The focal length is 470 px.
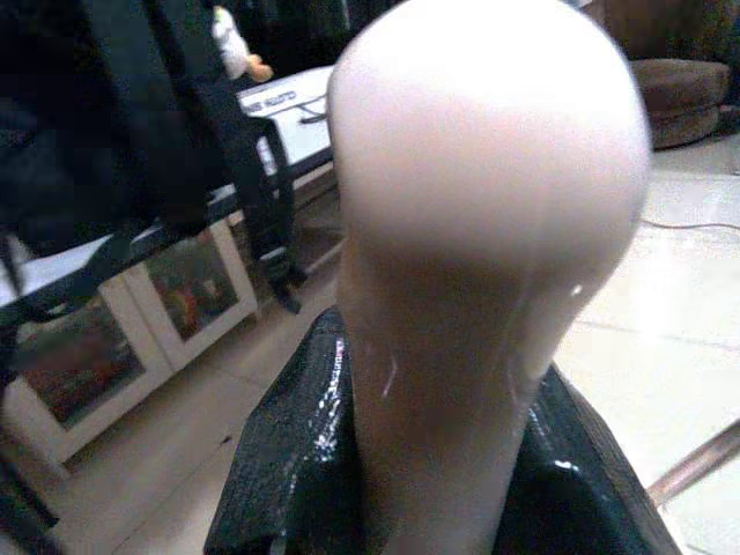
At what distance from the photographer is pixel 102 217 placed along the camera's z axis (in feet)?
1.631

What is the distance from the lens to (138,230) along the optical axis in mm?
507

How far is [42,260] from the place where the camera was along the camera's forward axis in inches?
18.76

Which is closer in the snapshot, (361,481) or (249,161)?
(361,481)

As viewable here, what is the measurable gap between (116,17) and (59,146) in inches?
5.44

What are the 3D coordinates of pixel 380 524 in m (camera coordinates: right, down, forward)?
(0.001, 0.033, 0.063)

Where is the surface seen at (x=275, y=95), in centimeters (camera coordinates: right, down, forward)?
(-21.0, -39.2, 100.5)

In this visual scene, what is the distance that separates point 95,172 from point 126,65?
120 mm

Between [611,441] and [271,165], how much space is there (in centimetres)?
59.8

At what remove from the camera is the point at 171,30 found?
1.405 feet

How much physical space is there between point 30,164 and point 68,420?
90.8 centimetres

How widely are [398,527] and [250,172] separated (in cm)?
48.0

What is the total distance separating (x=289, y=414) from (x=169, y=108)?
0.458 m

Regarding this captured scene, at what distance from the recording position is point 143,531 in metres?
0.943

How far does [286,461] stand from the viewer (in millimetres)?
56

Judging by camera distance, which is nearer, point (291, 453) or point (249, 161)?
point (291, 453)

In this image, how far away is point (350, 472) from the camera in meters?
0.058

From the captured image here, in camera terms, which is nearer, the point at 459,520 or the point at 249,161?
the point at 459,520

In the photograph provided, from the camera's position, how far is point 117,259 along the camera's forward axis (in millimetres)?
493

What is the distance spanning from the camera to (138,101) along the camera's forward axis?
424 mm

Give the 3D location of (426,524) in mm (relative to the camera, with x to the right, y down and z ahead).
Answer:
(7, 31, 60)
